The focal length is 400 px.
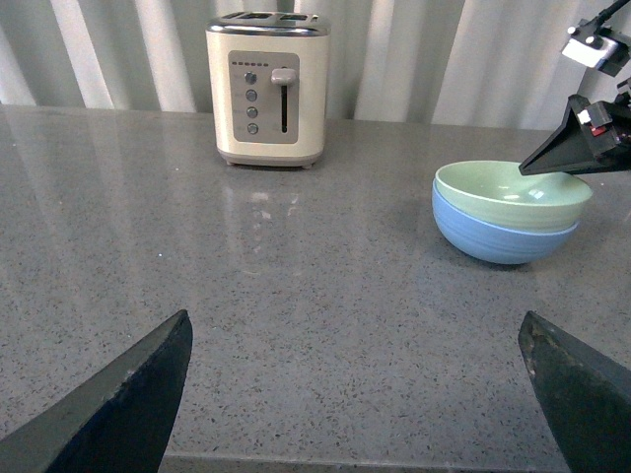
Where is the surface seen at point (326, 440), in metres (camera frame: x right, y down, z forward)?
(0.007, 0.116, 0.228)

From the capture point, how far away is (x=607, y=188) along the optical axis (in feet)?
1.850

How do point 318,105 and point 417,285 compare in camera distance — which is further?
point 318,105

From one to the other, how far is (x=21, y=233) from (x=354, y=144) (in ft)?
1.590

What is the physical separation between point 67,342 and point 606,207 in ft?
2.018

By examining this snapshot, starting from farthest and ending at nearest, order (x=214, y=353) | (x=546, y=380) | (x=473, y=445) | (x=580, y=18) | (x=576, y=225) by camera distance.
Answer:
(x=580, y=18), (x=576, y=225), (x=214, y=353), (x=473, y=445), (x=546, y=380)

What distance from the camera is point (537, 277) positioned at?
0.368 metres

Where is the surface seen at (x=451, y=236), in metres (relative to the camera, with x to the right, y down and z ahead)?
(0.129, -0.005, 0.374)

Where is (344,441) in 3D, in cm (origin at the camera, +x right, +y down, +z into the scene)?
(1.7, 11.6, 22.7)

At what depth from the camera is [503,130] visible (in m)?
0.773

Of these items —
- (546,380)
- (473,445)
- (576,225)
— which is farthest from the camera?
(576,225)

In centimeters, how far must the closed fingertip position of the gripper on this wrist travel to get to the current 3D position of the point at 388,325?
21.6

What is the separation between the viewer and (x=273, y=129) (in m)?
0.506

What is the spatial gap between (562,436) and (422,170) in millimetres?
525

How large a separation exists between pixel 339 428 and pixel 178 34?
2.424ft

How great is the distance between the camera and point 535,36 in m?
0.714

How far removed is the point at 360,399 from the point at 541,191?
11.54 inches

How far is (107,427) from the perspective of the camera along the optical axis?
6.6cm

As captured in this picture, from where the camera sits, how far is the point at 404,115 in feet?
2.554

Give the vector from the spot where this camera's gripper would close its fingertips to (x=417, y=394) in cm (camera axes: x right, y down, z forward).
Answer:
(5.8, 7.8, 15.4)

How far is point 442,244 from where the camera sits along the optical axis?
1.336 feet

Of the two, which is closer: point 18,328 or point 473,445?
point 473,445

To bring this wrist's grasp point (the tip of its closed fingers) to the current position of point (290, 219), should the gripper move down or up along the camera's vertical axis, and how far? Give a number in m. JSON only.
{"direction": "up", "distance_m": 0.047}

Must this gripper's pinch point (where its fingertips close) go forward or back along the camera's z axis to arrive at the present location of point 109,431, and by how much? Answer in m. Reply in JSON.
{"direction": "back", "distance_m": 0.035}

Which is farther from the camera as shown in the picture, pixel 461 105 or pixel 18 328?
pixel 461 105

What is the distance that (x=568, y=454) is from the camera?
0.085m

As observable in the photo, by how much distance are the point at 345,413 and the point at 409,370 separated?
0.191ft
